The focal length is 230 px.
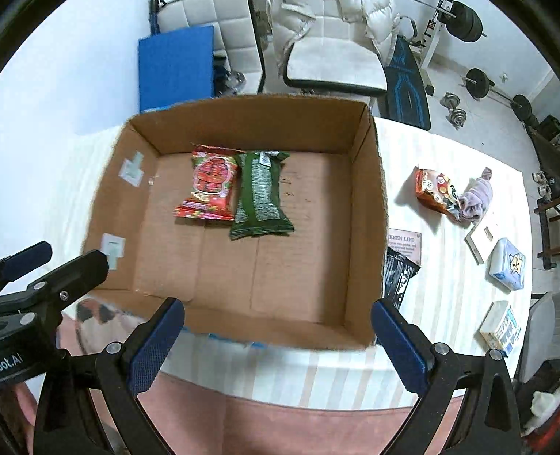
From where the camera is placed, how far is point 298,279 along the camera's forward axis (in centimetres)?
27.6

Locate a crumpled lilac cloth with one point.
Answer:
(477, 199)

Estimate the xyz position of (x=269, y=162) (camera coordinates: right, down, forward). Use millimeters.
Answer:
(-12, -79, 267)

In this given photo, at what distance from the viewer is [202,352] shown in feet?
0.894

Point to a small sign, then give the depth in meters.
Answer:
(406,241), 0.284 meters

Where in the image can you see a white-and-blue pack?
(501, 329)

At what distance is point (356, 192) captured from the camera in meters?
0.272

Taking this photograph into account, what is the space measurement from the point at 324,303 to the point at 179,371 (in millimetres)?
243

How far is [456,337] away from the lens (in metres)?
0.242

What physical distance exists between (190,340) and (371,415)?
0.299 metres

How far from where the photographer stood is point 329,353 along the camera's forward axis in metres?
0.261

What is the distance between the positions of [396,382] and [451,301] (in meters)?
0.148

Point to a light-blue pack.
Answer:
(507, 265)

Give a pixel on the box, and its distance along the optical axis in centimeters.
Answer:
(366,221), 22.7 centimeters

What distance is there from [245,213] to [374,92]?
0.825 m

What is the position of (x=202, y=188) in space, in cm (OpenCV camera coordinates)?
(-10.1, -5.2, 28.3)

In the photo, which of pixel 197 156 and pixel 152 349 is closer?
pixel 152 349

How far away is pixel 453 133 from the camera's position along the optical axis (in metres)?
1.101

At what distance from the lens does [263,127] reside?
27.7cm

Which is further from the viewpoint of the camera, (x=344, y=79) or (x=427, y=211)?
(x=344, y=79)

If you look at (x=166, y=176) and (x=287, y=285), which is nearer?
(x=287, y=285)

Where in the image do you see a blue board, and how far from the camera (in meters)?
(174, 69), 0.596 meters

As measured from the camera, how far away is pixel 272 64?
1203 millimetres
